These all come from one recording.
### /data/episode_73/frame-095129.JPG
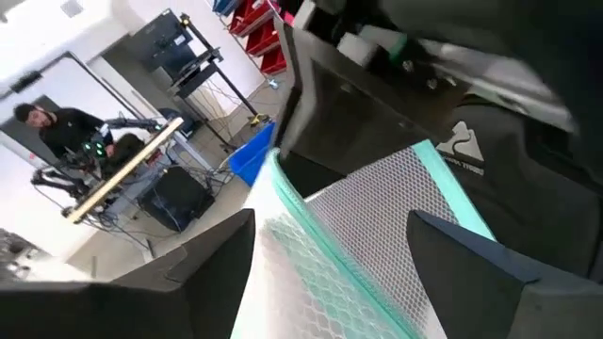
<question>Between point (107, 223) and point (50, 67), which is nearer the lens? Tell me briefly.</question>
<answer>Point (107, 223) is in front.</answer>
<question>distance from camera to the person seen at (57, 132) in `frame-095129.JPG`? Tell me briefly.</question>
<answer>About 9.1 feet from the camera.</answer>
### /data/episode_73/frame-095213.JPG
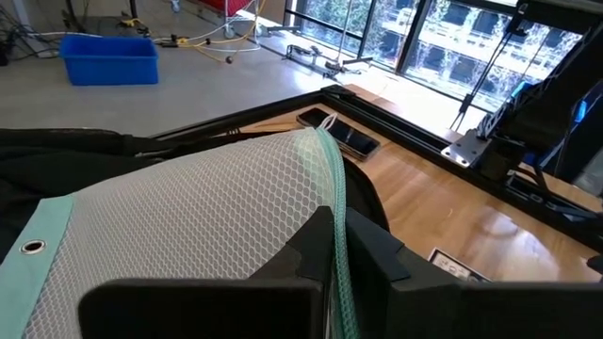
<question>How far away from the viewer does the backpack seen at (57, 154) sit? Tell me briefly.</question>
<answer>Somewhere near 1.0 feet.</answer>
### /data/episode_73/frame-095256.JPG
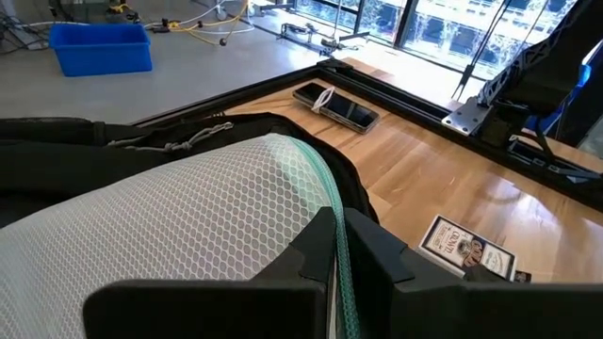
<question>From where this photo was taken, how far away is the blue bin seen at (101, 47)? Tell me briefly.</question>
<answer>Somewhere near 6.6 feet.</answer>
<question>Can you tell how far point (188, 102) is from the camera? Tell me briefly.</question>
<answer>Around 6.4 feet.</answer>
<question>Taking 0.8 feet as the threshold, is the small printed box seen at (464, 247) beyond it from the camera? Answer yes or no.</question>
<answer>yes</answer>
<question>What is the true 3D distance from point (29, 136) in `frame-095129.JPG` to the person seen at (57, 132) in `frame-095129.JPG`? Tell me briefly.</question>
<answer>Close to 1.8 feet.</answer>
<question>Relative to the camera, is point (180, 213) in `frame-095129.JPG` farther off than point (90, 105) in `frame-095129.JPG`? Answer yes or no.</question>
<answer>no</answer>
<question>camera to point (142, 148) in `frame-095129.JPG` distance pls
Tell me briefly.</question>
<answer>The depth is 8.6 feet.</answer>
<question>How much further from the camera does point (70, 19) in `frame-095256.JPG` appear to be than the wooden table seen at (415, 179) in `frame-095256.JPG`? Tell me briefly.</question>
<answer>7.0 feet behind.</answer>
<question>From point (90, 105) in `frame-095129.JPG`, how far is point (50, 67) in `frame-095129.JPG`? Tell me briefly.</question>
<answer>My estimate is 1.7 feet.</answer>
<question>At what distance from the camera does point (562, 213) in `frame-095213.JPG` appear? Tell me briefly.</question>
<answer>1.5 feet from the camera.</answer>
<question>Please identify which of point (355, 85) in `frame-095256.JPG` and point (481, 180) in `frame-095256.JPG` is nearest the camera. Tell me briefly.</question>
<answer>The nearer one is point (481, 180) in `frame-095256.JPG`.</answer>
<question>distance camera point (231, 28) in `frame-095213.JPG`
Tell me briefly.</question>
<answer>Roughly 11.3 feet from the viewpoint.</answer>
